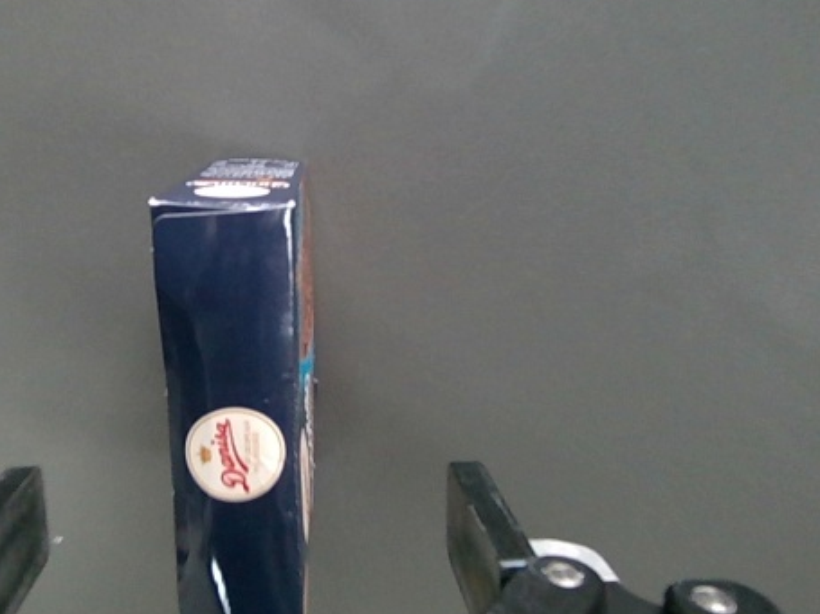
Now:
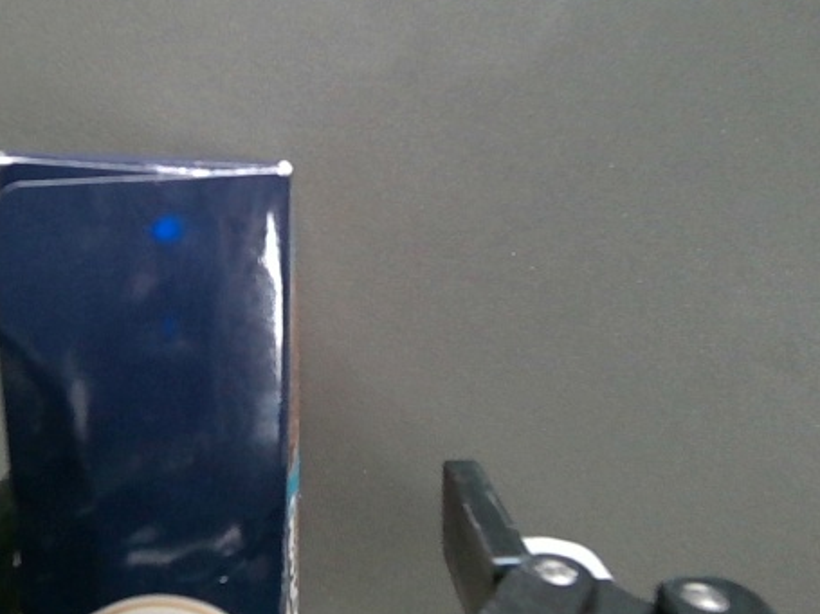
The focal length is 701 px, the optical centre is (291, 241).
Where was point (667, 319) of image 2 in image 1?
[572, 262]
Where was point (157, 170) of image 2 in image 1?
[228, 204]
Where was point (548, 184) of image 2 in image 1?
[487, 169]
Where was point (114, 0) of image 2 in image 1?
[182, 50]
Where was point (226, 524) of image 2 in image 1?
[264, 375]
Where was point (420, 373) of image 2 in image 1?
[398, 300]
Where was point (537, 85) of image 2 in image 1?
[478, 100]
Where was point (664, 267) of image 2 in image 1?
[570, 225]
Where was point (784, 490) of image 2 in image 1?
[656, 379]
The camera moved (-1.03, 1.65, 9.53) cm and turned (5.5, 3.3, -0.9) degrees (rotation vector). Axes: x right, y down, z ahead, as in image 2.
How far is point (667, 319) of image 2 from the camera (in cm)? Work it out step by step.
Same point in image 1: (572, 262)
Lens distortion: small
Without the rotation = (572, 262) rotated by (-5.5, -3.3, 0.9) degrees = (527, 333)
Disparity in x = 527 − 667 = -140 px
Pixels from centre = 527 − 291 = 236 px
Depth = (focal length × move right − pixels from centre × move ahead) / disparity = (701 × (-1.03) − 236 × 9.53) / (-140) = (-722.03 − 2249.08) / (-140) = -2971.11 / (-140) = 21.2 cm
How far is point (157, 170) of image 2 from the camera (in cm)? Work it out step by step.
Same point in image 1: (228, 204)
Lens distortion: small
Without the rotation = (228, 204) rotated by (-5.5, -3.3, 0.9) degrees = (187, 270)
Disparity in y = 270 − 170 = 100 px
Pixels from centre = 270 − 241 = 29 px
Depth = (focal length × move down − pixels from centre × move ahead) / disparity = (701 × 1.65 − 29 × 9.53) / 100 = (1156.65 − 276.37) / 100 = 880.28 / 100 = 8.8 cm
